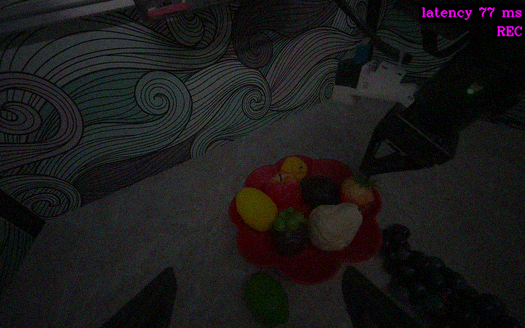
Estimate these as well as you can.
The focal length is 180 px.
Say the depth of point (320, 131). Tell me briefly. The camera is 57.6 centimeters from point (320, 131).
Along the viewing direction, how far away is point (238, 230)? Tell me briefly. It's 30.7 centimeters away.
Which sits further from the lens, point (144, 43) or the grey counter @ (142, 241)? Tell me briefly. That's point (144, 43).
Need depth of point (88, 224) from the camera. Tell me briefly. It's 46.6 centimeters away.
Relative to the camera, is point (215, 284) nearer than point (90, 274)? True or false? True.
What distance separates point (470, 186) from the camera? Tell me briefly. Close to 33.7 centimeters.
